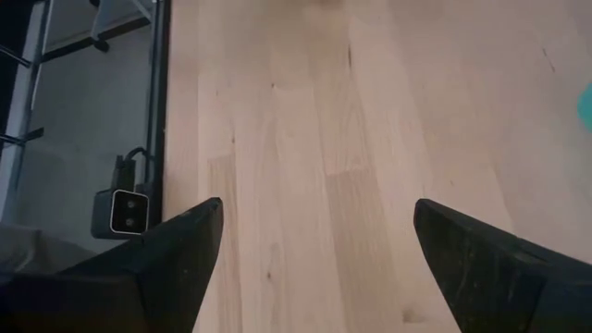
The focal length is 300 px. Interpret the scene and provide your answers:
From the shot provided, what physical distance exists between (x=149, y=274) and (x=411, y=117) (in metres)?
0.267

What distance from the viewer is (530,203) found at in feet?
0.766

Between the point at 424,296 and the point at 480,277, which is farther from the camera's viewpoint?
the point at 424,296

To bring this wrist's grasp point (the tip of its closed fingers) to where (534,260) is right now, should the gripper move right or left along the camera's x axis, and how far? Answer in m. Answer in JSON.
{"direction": "right", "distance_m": 0.040}

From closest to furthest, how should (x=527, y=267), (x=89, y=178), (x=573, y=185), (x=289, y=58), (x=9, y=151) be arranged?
(x=527, y=267)
(x=573, y=185)
(x=289, y=58)
(x=89, y=178)
(x=9, y=151)

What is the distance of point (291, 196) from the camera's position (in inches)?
11.52

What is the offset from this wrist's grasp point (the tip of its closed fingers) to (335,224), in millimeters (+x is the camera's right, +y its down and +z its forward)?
(27, 35, 164)

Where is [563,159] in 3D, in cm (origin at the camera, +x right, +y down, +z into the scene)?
(21.4, -0.5, 23.5)

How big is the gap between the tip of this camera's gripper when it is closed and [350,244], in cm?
16.8

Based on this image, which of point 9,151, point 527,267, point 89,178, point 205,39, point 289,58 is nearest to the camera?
point 527,267

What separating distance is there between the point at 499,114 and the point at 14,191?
87.85 inches

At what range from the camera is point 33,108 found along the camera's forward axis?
1798 mm

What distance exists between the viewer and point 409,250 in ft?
0.819

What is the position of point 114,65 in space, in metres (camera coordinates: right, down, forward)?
(-1.021, -0.571, 1.676)

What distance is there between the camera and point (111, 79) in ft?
5.411

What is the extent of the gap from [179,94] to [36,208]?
1.720 meters

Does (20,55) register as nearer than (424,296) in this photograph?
No

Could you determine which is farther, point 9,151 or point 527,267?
point 9,151

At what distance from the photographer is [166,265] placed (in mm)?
67

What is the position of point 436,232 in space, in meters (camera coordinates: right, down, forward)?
(0.044, 0.021, 0.092)

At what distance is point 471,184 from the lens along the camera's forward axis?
0.249 metres

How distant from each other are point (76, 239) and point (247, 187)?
1519 mm

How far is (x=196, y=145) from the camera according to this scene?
34.5cm

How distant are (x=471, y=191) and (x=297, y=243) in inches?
6.17

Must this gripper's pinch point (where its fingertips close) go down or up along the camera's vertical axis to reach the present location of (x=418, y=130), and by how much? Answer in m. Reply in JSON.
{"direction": "up", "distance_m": 0.051}

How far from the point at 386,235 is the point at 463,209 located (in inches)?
2.63

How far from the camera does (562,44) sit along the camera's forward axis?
10.14 inches
